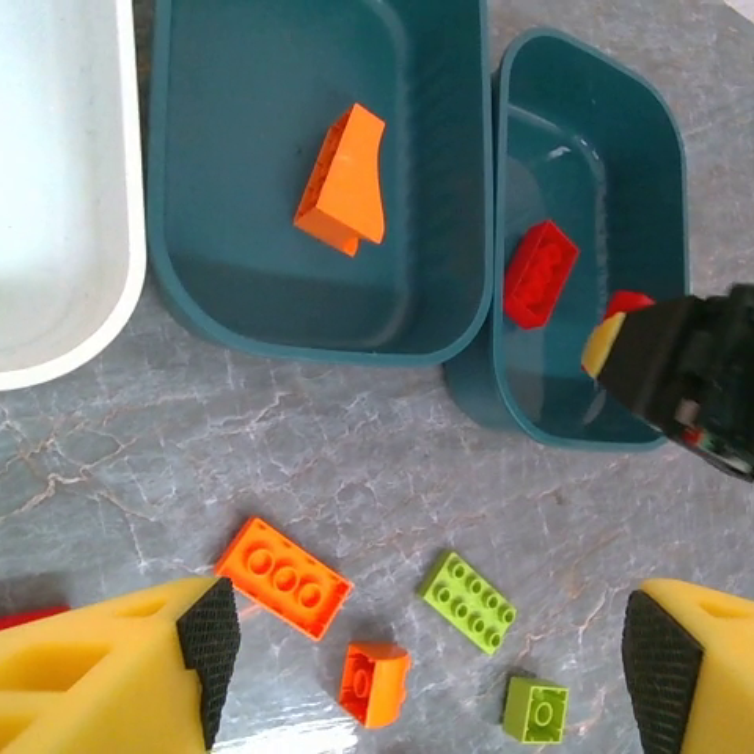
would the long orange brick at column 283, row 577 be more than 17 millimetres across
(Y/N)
Y.

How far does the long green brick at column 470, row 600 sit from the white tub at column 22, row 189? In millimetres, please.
306

